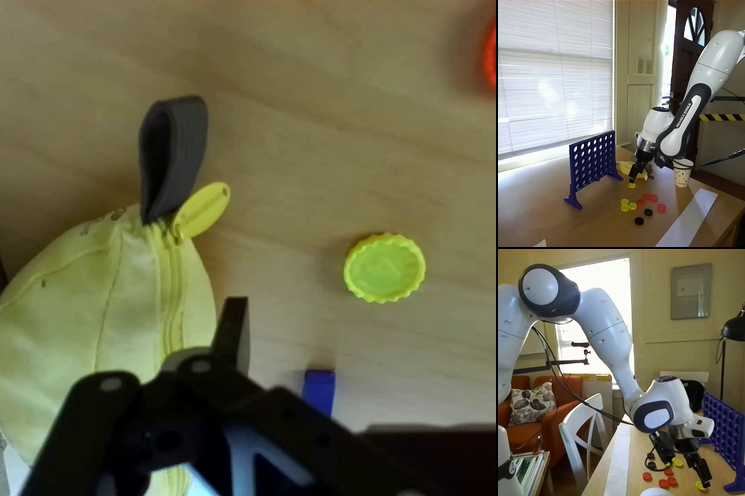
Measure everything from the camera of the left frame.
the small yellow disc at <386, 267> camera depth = 20 centimetres
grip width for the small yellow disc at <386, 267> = 3 centimetres
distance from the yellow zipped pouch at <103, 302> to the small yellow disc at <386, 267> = 11 centimetres
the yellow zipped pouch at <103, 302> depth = 17 centimetres
